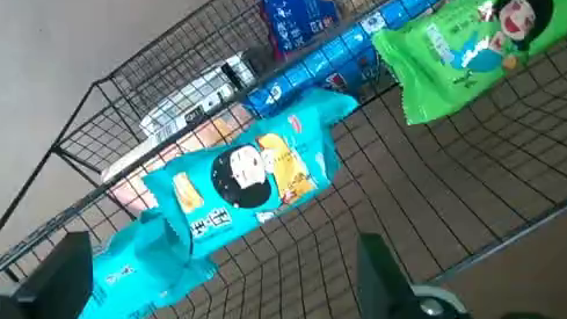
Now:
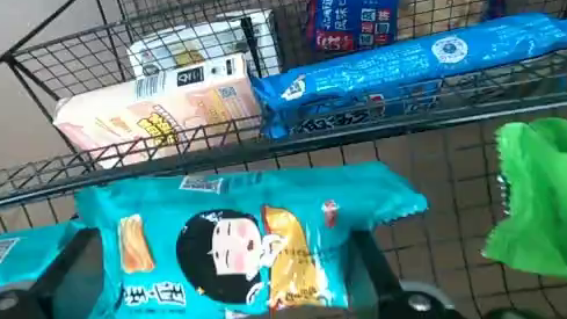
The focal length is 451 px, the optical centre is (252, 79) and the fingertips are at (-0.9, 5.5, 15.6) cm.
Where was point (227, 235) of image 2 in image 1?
[239, 160]
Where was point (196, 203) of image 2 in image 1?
[215, 150]
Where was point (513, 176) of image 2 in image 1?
[391, 61]
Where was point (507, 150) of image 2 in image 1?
[381, 47]
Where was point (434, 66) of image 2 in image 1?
[366, 37]
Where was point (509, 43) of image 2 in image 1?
[411, 1]
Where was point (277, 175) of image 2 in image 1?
[260, 120]
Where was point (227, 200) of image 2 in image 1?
[233, 141]
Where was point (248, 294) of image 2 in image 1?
[266, 196]
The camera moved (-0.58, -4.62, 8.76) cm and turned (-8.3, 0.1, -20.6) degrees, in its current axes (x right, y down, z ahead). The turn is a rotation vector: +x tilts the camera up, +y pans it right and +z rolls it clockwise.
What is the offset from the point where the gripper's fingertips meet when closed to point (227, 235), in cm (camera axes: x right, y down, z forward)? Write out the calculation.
Same point in image 1: (239, 160)
Lens distortion: small
Without the rotation = (239, 160) rotated by (8.3, -0.1, 20.6) degrees = (223, 85)
Parallax in y = 85 - 235 = -150 px
Pixels from centre = 85 - 79 = 6 px
Depth = (focal length × move down - pixels from centre × move ahead) / parallax = (451 × (-4.62) - 6 × 8.76) / (-150) = (-2083.62 - 52.56) / (-150) = -2136.18 / (-150) = 14.2 cm
Right of the camera = (x - centre x) × depth / focal length = (227 - 252) × 14.2 / 451 = -0.8 cm
Down from the camera = (y - centre y) × depth / focal length = (235 - 79) × 14.2 / 451 = 4.9 cm
From the fingertips = (right, down, depth) - fingertips = (-0.8, 4.9, 14.2) - (-0.9, 5.5, 15.6) = (0.1, -0.6, -1.4) cm
Between the fingers? yes
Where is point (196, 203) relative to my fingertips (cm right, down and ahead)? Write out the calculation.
Same point in image 1: (215, 150)
Lens distortion: small
Without the rotation = (215, 150) rotated by (8.3, -0.1, 20.6) degrees = (204, 68)
Parallax in y = 68 - 203 = -135 px
Pixels from centre = 68 - 79 = -11 px
Depth = (focal length × move down - pixels from centre × move ahead) / parallax = (451 × (-4.62) - (-11) × 8.76) / (-135) = (-2083.62 - (-96.36)) / (-135) = -1987.26 / (-135) = 14.7 cm
Right of the camera = (x - centre x) × depth / focal length = (196 - 252) × 14.7 / 451 = -1.8 cm
Down from the camera = (y - centre y) × depth / focal length = (203 - 79) × 14.7 / 451 = 4.0 cm
From the fingertips = (right, down, depth) - fingertips = (-1.8, 4.0, 14.7) - (-0.9, 5.5, 15.6) = (-0.9, -1.5, -0.9) cm
Between the fingers? maybe
